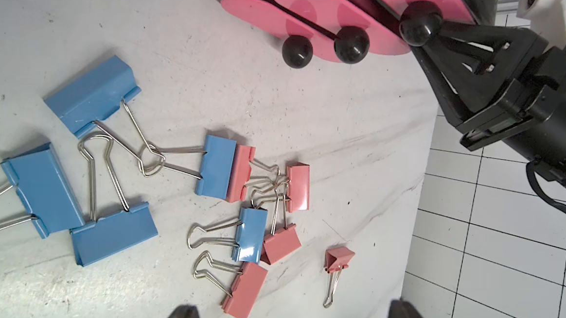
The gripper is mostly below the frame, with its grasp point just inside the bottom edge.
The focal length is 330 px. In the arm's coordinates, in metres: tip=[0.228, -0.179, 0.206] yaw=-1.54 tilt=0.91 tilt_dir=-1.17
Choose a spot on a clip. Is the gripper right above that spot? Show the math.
Clip: at (33, 170)
Where the gripper would land: (71, 185)
Offset right in the picture ≈ -0.017 m
Offset up in the picture ≈ 0.011 m
Picture right, in the arm's axes = (cos(yaw), sin(yaw)) = (cos(-1.54), sin(-1.54)) = (0.031, -1.000)
Picture up, in the arm's axes = (-sin(yaw), cos(yaw)) = (1.000, 0.031)
Move = offset right × picture right + offset up × picture up = -0.017 × (0.031, -1.000) + 0.011 × (1.000, 0.031) = (0.010, 0.017) m
Target = tip + move = (0.228, -0.179) + (0.010, 0.017) = (0.238, -0.162) m
Distance to move = √(0.010² + 0.017²) = 0.01972 m
Lined up (within 0.02 m)? 0.01972 < 0.02, so yes
